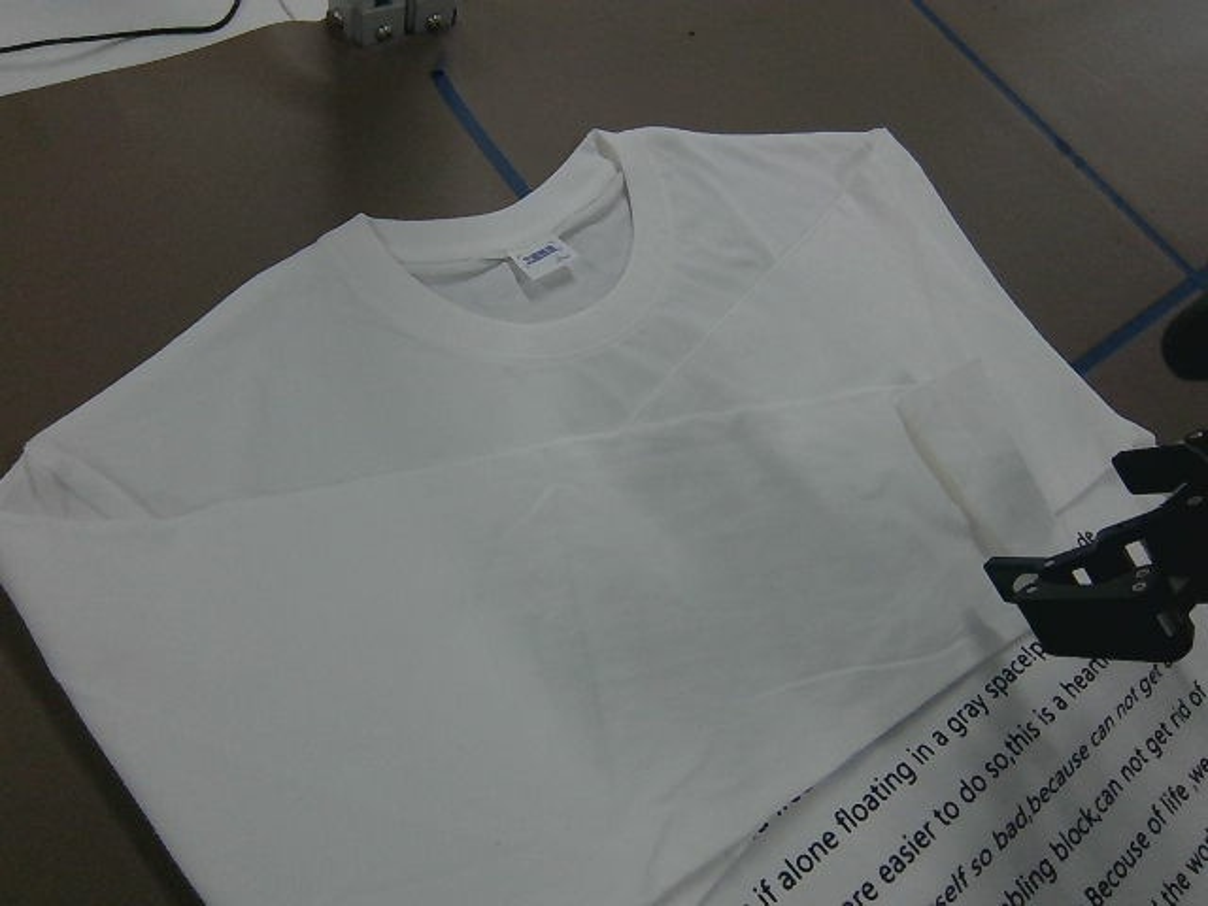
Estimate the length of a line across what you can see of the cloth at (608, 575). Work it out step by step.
Actual span ≈ 33.3 cm
Opposite edges: (352, 222), (776, 805)
Span in the image = √((776 - 352)² + (805 - 222)²) = 721 px
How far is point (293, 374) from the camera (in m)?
0.391
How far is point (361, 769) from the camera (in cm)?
32.1
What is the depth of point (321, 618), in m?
0.344
